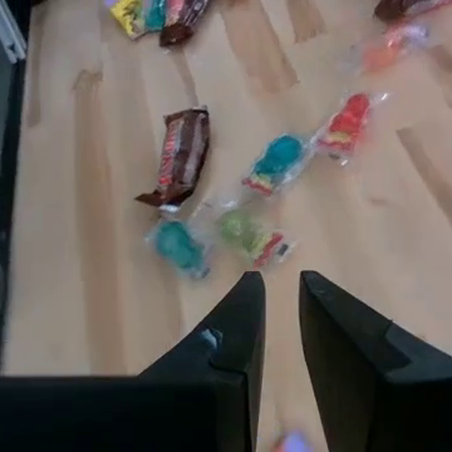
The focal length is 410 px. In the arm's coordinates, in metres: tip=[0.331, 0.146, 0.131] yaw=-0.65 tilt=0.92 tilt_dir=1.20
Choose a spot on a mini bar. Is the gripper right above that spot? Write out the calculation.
Mini bar: at (176, 158)
Spot straight below the gripper: (359, 376)
Offset right in the image ~ -0.112 m
Offset up in the image ~ 0.157 m
Image right, in the arm's axes = (cos(yaw), sin(yaw)) = (cos(-0.65), sin(-0.65)) = (0.796, -0.605)
Image up, in the arm's axes = (-sin(yaw), cos(yaw)) = (0.605, 0.796)
Move = offset right * image right + offset up * image up = -0.112 * (0.796, -0.605) + 0.157 * (0.605, 0.796) = (0.006, 0.193) m
Goal = tip + move = (0.331, 0.146) + (0.006, 0.193) = (0.337, 0.339) m
Length of the move = sqrt(0.006**2 + 0.193**2) = 0.193 m
Lined up (within 0.02 m)? 0.193 >= 0.02, so no
